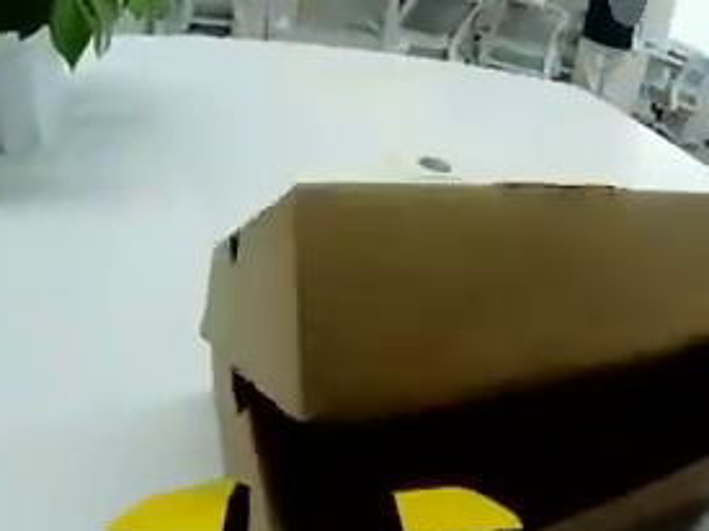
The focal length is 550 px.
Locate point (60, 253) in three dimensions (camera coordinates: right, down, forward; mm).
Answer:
(-211, -7, 353)

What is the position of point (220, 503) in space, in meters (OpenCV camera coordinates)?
(-0.024, 0.045, 0.094)

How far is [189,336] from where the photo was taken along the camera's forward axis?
0.315m

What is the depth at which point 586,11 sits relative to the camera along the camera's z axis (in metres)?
3.138

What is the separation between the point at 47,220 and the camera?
38.4cm

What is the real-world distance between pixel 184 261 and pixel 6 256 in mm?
136

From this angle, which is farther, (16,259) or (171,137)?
(171,137)

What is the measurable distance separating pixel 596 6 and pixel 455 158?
126.89 inches

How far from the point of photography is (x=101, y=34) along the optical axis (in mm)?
429

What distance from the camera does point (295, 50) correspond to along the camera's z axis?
99.5 cm

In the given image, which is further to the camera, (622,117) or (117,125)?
(622,117)

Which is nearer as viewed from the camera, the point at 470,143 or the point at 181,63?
the point at 470,143

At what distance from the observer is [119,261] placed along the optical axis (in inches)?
14.20

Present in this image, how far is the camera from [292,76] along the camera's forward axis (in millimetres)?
824

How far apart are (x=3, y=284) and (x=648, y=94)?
482.5 centimetres

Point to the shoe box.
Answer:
(504, 403)

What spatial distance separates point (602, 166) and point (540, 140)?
103mm

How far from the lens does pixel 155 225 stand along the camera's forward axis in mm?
407
